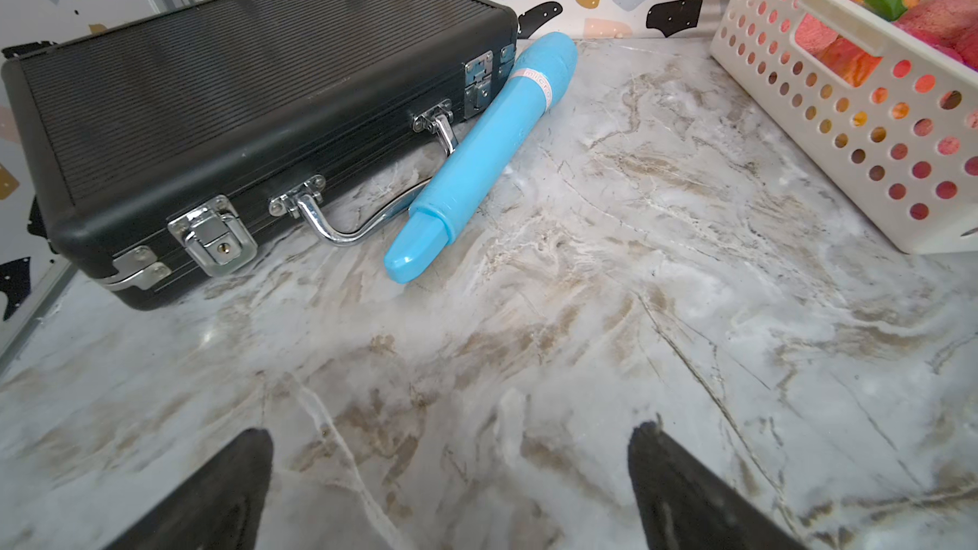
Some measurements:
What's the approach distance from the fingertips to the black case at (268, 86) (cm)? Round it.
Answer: 16
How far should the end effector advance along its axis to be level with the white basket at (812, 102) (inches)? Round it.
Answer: 8
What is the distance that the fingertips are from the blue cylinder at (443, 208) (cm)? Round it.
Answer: 12
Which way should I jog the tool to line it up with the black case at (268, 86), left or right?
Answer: left
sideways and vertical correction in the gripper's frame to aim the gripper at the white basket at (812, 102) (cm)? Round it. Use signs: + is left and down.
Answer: [-25, -5]
